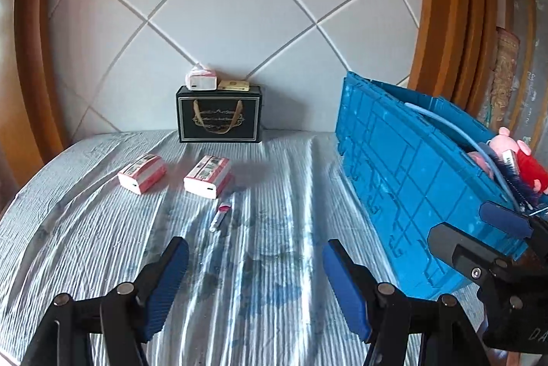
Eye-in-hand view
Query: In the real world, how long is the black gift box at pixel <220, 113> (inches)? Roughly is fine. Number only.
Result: 11
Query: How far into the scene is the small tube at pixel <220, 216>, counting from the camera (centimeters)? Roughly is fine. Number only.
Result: 53
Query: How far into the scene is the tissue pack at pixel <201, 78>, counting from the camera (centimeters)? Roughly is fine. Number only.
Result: 67
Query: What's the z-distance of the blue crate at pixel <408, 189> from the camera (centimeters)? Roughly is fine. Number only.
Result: 34
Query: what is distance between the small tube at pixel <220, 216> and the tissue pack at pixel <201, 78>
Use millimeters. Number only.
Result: 430
